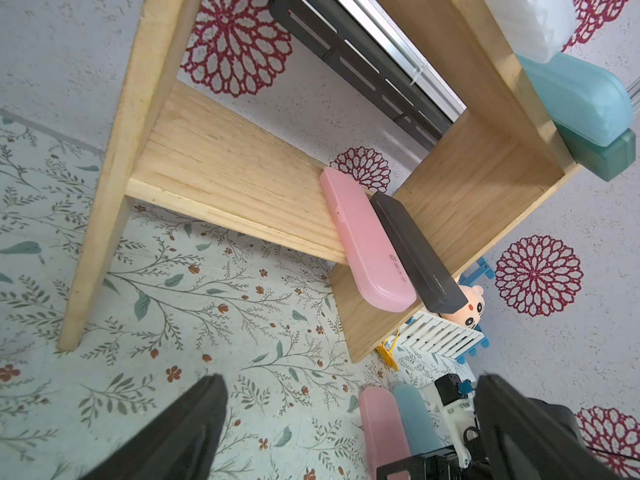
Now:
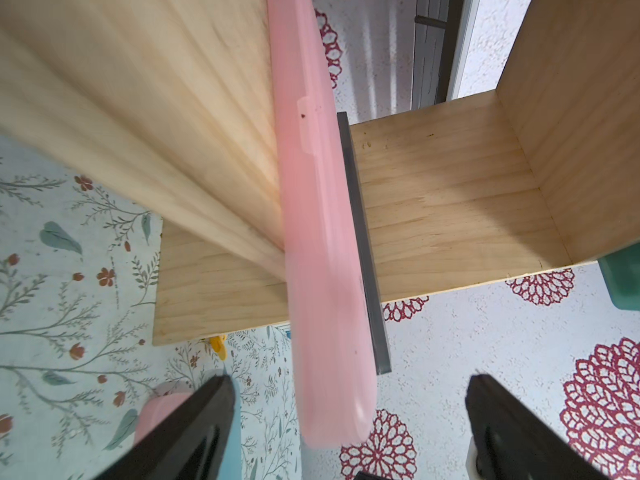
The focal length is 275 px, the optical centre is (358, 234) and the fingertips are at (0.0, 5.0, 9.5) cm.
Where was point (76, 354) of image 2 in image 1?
[320, 364]
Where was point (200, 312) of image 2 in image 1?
[365, 334]
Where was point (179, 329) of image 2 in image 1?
[360, 348]
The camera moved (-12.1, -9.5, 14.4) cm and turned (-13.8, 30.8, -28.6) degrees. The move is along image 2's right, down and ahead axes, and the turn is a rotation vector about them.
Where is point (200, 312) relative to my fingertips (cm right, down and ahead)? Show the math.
In image 1: (365, 334)
Lens distortion: small
Without the rotation = (365, 334) rotated by (13.8, -30.8, 28.6) degrees = (172, 226)
Parallax in y = 226 - 312 = -86 px
Pixels from centre = 226 - 234 = -8 px
Depth = (focal length × move down - pixels from centre × move ahead) / parallax = (275 × (-9.5) - (-8) × 14.4) / (-86) = (-2612.5 - (-115.2)) / (-86) = -2497.3 / (-86) = 29.0 cm
Right of the camera ≈ -16.6 cm
Down from the camera ≈ 7.8 cm
From the fingertips = (right, down, depth) - fingertips = (-16.6, 7.8, 29.0) - (0.0, 5.0, 9.5) = (-16.6, 2.8, 19.5) cm
Would the fingertips close on that exact spot? no
